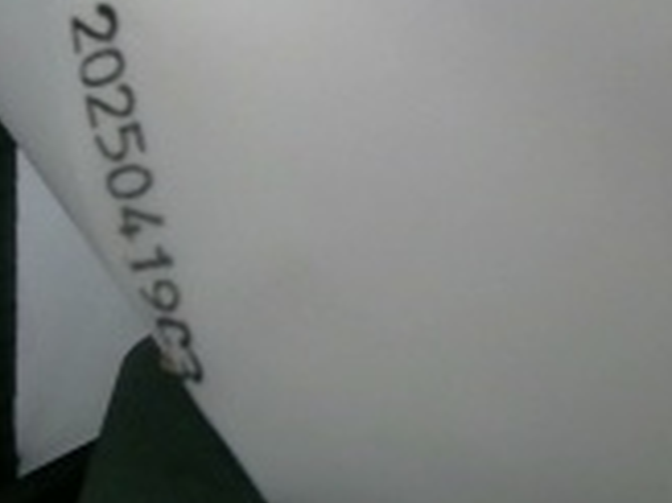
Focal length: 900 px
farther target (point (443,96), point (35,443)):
point (35,443)
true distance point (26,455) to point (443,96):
24.7 cm
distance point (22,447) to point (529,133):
25.3 cm
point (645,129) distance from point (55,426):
24.7 cm
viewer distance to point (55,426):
27.1 cm
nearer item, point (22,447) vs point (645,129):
point (645,129)
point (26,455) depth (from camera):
27.4 cm
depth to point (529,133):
5.3 cm
